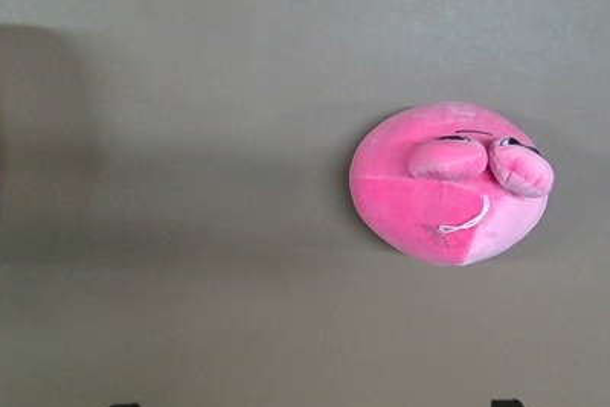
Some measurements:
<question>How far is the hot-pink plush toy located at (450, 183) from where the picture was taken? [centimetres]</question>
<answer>Close to 48.4 centimetres.</answer>
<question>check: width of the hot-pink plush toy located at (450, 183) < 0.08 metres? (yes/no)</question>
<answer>No</answer>
